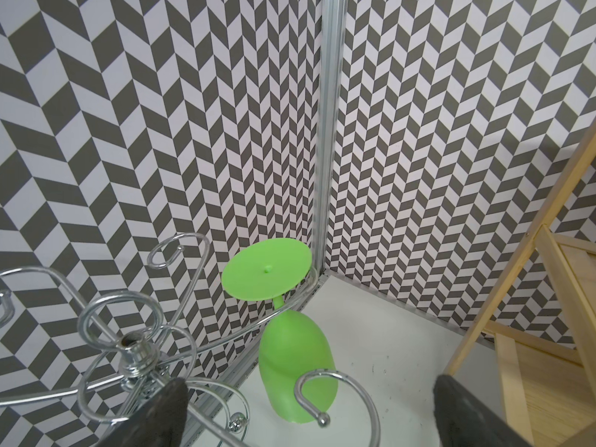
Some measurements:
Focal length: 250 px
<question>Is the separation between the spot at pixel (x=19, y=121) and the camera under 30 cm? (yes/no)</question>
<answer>Yes</answer>
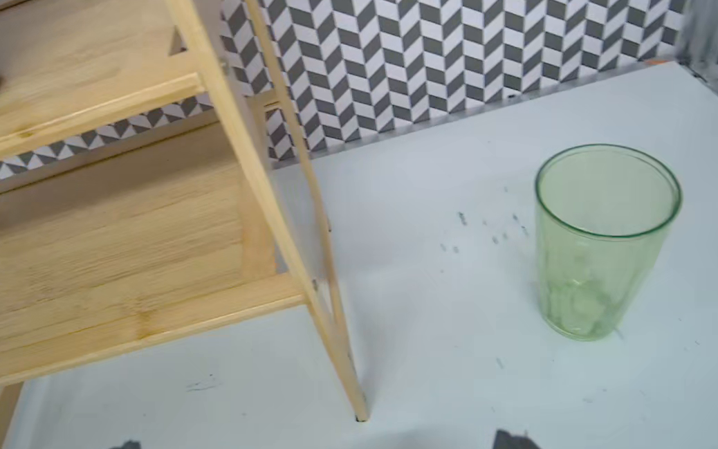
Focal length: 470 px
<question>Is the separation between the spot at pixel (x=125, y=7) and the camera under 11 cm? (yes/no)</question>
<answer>No</answer>
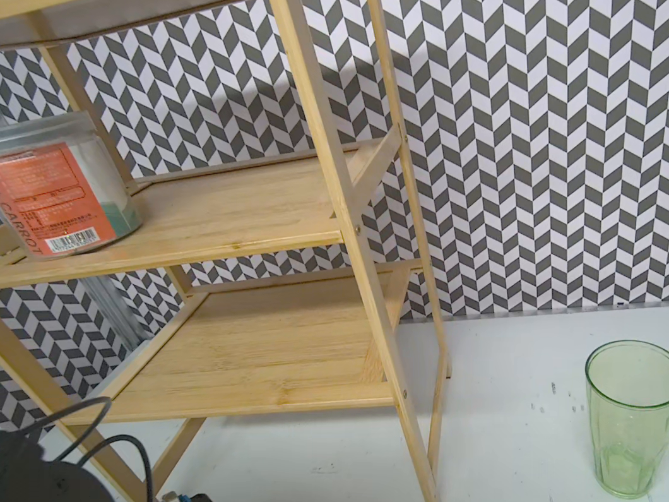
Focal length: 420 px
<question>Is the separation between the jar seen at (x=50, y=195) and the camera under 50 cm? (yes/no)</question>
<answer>Yes</answer>
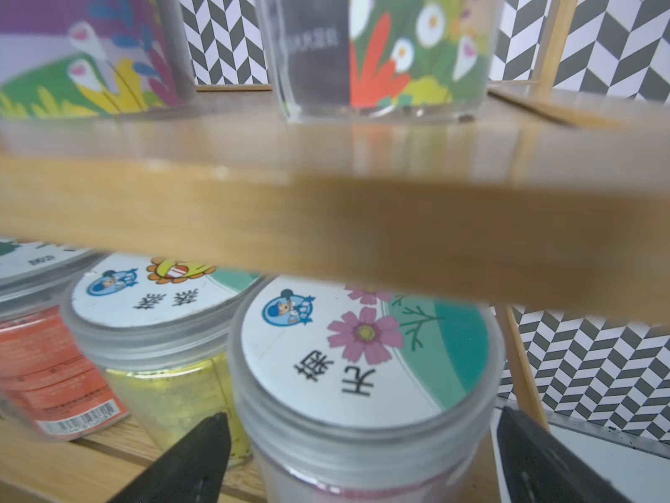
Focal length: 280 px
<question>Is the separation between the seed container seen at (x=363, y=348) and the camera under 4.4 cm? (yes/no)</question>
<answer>No</answer>
